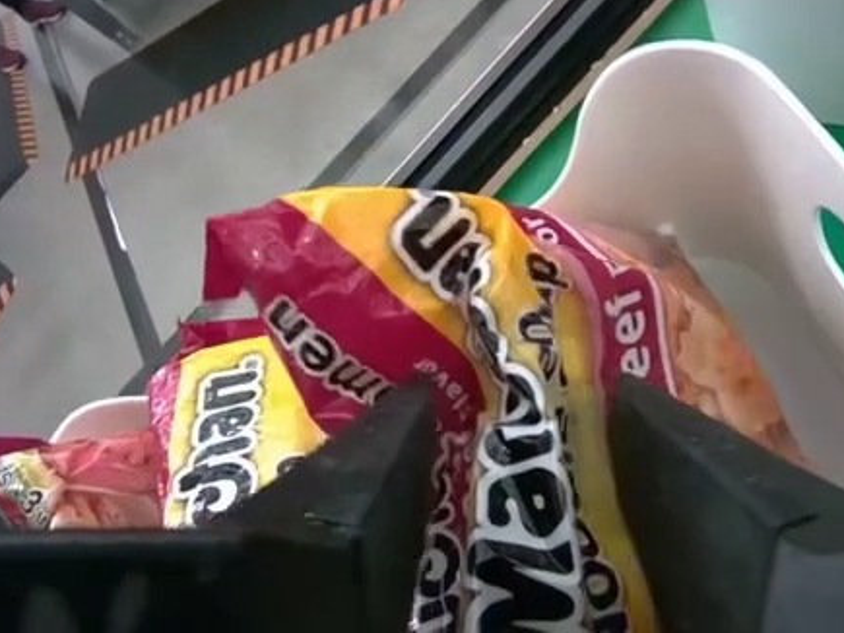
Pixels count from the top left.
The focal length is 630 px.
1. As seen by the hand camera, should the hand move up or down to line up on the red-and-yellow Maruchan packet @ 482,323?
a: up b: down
a: up
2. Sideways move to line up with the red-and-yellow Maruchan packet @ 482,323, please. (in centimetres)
left by 0.8 centimeters
